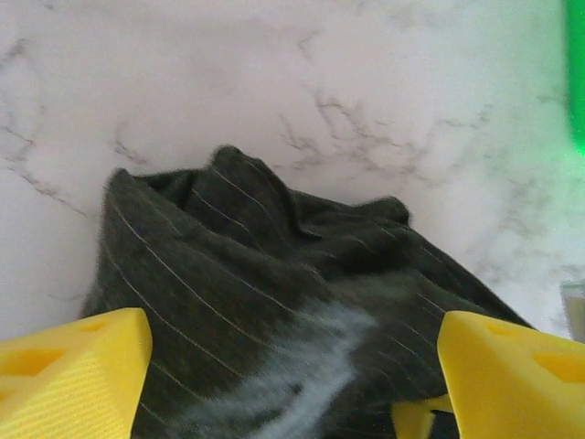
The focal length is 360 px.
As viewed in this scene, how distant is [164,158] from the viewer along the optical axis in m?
0.160

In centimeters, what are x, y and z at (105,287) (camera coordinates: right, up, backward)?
(-6.0, -2.3, -11.5)

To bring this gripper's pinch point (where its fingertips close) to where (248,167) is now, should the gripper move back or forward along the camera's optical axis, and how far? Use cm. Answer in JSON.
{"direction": "forward", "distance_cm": 6.2}

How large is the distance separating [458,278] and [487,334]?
98 millimetres

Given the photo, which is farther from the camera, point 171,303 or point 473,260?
point 473,260

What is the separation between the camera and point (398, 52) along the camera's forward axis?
21.0 cm

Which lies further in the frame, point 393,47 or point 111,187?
point 393,47

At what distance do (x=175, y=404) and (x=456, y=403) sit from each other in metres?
0.074

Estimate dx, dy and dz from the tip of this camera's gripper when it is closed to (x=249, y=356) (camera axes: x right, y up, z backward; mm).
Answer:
(-13, -10, -7)

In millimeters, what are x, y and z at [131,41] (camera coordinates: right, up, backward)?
(-65, 72, -145)

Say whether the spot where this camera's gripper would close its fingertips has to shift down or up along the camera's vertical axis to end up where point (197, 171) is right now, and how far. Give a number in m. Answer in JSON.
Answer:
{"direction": "up", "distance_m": 0.051}

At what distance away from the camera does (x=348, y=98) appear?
7.85 inches

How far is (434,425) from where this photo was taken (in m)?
0.169

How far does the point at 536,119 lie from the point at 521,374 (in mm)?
296

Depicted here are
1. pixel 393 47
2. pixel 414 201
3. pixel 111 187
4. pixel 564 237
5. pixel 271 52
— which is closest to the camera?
pixel 111 187

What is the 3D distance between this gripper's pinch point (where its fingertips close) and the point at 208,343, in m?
0.026

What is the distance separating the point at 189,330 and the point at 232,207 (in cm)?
6.1

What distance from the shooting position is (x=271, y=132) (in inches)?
7.13

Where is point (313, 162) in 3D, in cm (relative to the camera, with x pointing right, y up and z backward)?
(1.2, 3.0, -19.6)

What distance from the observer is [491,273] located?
0.983 ft

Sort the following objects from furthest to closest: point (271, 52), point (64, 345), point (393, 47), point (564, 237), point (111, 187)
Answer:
point (564, 237), point (393, 47), point (271, 52), point (111, 187), point (64, 345)

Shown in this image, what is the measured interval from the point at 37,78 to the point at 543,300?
43.1 cm

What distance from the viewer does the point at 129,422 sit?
85 mm

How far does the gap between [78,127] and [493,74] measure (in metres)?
0.264

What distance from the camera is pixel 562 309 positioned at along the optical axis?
14.82 inches

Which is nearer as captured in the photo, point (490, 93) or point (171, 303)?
point (171, 303)

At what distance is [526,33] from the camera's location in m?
0.262
